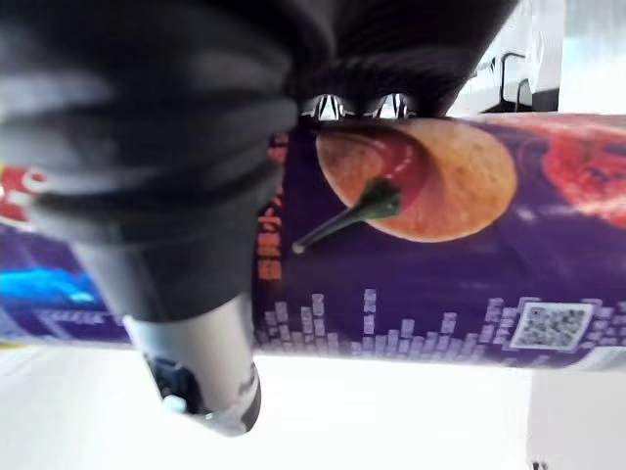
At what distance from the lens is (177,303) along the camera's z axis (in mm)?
60

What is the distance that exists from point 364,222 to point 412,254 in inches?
0.53

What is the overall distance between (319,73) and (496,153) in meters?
0.047

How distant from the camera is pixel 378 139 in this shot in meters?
0.076

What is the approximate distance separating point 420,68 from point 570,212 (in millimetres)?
49

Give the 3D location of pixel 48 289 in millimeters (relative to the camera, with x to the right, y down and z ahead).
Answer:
(-68, 11, 78)

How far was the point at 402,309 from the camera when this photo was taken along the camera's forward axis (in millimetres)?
73

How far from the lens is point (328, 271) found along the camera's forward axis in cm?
7.2

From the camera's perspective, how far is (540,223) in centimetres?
6.8

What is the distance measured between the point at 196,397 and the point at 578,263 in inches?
3.74

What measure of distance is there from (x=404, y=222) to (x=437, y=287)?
0.057ft

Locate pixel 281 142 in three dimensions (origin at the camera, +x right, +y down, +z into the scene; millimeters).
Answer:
(-6, -28, 79)

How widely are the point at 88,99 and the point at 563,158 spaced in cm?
9.8

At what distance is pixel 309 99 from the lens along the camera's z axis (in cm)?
8.3

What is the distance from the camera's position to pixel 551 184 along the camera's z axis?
0.069 m

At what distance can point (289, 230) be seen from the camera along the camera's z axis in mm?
72

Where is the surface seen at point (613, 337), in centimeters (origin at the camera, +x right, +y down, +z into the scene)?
(7.7, 2.2, 7.2)

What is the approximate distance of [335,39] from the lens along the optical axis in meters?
0.058
